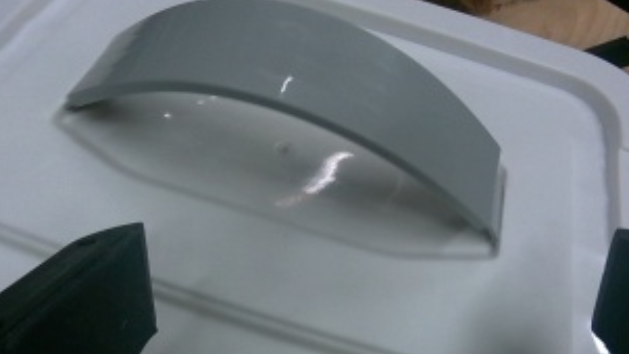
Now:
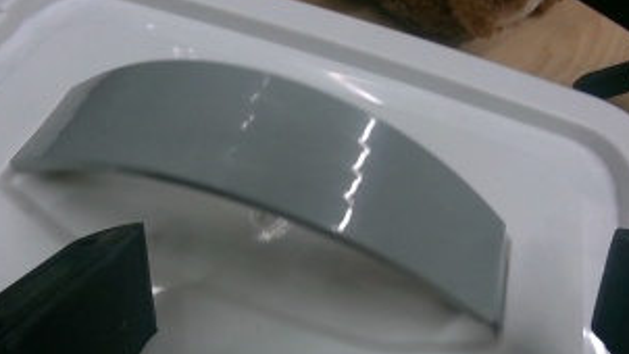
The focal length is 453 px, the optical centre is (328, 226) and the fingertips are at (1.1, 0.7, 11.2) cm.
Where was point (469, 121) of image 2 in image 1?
[468, 77]
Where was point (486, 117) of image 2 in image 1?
[484, 73]
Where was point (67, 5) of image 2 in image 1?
out of view
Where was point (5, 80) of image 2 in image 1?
[49, 40]
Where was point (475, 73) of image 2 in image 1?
[475, 31]
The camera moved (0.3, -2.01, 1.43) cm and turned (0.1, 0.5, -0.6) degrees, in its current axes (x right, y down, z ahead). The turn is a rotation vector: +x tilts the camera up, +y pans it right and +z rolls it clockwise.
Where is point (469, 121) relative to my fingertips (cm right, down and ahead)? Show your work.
In image 1: (468, 77)
Lens distortion: small
Without the rotation = (468, 77) rotated by (-0.1, -0.5, 0.6) degrees = (465, 80)
Parallax in y = 80 - 121 = -41 px
Pixels from centre = 80 - 226 = -146 px
Depth = (focal length * move down - pixels from centre * move ahead) / parallax = (453 * (-2.01) - (-146) * 1.43) / (-41) = (-910.53 - (-208.78)) / (-41) = -701.75 / (-41) = 17.1 cm
Right of the camera = (x - centre x) * depth / focal length = (469 - 328) * 17.1 / 453 = 5.3 cm
Down from the camera = (y - centre y) * depth / focal length = (121 - 226) * 17.1 / 453 = -4.0 cm
From the fingertips = (right, down, depth) - fingertips = (5.3, -4.0, 17.1) - (1.1, 0.7, 11.2) = (4.2, -4.7, 5.9) cm
Between the fingers? no
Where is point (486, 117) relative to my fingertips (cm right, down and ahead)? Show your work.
In image 1: (484, 73)
Lens distortion: small
Without the rotation = (484, 73) rotated by (-0.1, -0.5, 0.6) degrees = (481, 76)
Parallax in y = 76 - 117 = -41 px
Pixels from centre = 76 - 226 = -150 px
Depth = (focal length * move down - pixels from centre * move ahead) / parallax = (453 * (-2.01) - (-150) * 1.43) / (-41) = (-910.53 - (-214.5)) / (-41) = -696.03 / (-41) = 17.0 cm
Right of the camera = (x - centre x) * depth / focal length = (486 - 328) * 17.0 / 453 = 5.9 cm
Down from the camera = (y - centre y) * depth / focal length = (117 - 226) * 17.0 / 453 = -4.1 cm
From the fingertips = (right, down, depth) - fingertips = (5.9, -4.1, 17.0) - (1.1, 0.7, 11.2) = (4.8, -4.8, 5.8) cm
Between the fingers? no
